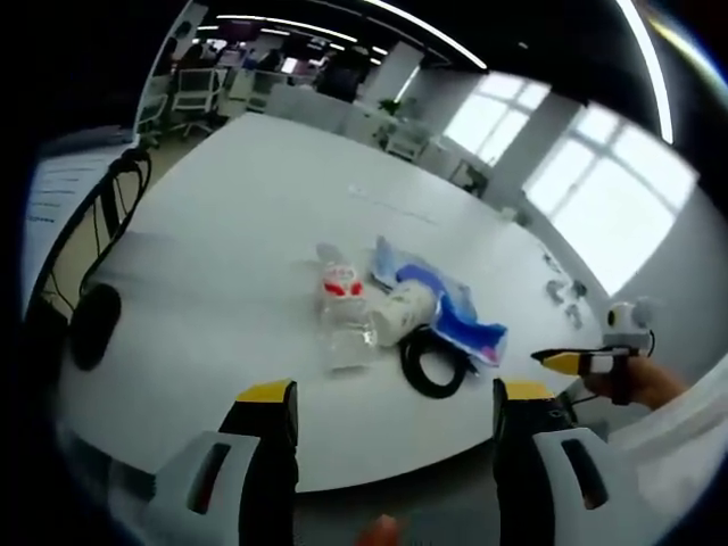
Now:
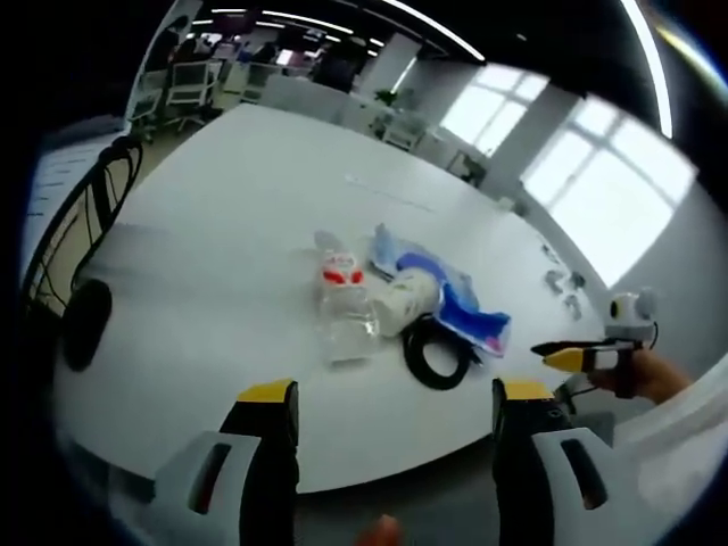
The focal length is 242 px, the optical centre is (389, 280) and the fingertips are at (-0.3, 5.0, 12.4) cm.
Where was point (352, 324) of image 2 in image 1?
[351, 333]
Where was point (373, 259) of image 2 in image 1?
[373, 271]
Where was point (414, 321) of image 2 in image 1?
[411, 332]
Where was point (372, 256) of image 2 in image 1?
[372, 268]
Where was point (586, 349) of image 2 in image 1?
[582, 354]
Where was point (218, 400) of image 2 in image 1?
[220, 403]
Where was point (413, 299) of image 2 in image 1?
[410, 311]
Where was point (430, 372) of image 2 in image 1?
[427, 381]
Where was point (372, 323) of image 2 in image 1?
[370, 333]
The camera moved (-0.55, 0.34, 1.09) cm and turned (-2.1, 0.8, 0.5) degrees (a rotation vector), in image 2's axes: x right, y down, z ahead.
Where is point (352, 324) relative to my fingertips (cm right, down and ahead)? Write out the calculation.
In image 1: (351, 333)
Lens distortion: small
With the camera's turn undone = (351, 333) rotated by (2.1, -0.8, -0.5) degrees = (348, 324)
Disparity in x = 348 - 352 = -4 px, too small to triangulate
Estimated depth ≈ 28.8 cm
Right of the camera = (x - centre x) * depth / focal length = (352 - 389) * 28.8 / 242 = -4.4 cm
Down from the camera = (y - centre y) * depth / focal length = (324 - 280) * 28.8 / 242 = 5.2 cm
From the fingertips = (right, down, depth) - fingertips = (-4.4, 5.2, 28.8) - (-0.3, 5.0, 12.4) = (-4.1, 0.2, 16.4) cm
Would the fingertips close on that exact spot? no
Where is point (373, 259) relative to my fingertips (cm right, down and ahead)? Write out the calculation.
In image 1: (373, 271)
Lens distortion: small
With the camera's turn undone = (373, 271) rotated by (2.1, -0.8, -0.5) degrees = (369, 262)
Disparity in x = 369 - 373 = -4 px, too small to triangulate
Estimated depth ≈ 36.9 cm
Right of the camera = (x - centre x) * depth / focal length = (373 - 389) * 36.9 / 242 = -2.4 cm
Down from the camera = (y - centre y) * depth / focal length = (259 - 280) * 36.9 / 242 = -3.2 cm
From the fingertips = (right, down, depth) - fingertips = (-2.4, -3.2, 36.9) - (-0.3, 5.0, 12.4) = (-2.1, -8.2, 24.5) cm
Would the fingertips close on that exact spot? no
